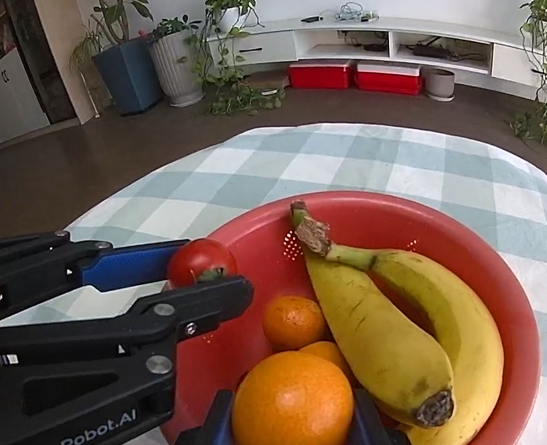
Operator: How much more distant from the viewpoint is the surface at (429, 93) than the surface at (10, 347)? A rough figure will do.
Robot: about 167cm
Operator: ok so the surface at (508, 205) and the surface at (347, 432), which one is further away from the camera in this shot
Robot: the surface at (508, 205)
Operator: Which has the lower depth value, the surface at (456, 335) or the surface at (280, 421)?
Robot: the surface at (280, 421)
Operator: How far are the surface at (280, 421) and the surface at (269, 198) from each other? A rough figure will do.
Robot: about 27cm
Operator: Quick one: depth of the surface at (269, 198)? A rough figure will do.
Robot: about 34cm
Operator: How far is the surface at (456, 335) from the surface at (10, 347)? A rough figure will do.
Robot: about 17cm
